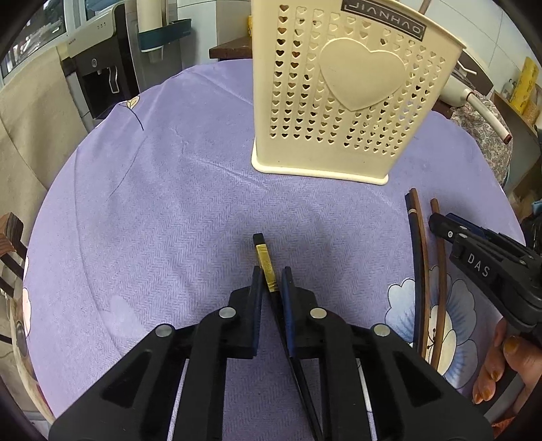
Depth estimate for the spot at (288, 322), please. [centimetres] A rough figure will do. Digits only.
8
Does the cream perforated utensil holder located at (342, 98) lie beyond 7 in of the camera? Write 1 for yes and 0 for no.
0
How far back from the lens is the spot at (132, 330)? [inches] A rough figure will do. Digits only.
4
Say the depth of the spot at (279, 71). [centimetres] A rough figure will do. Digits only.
10
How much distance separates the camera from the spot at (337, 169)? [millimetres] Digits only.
171
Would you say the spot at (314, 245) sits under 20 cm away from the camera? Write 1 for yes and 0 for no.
1
